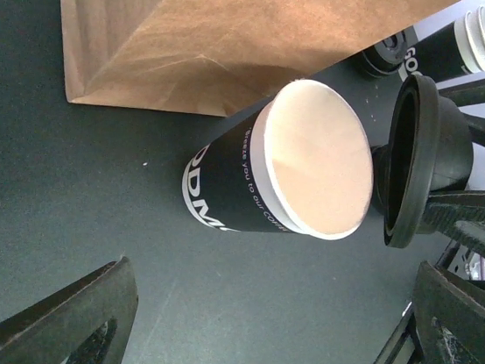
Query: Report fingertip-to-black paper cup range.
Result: Estimated at 8.1 centimeters.
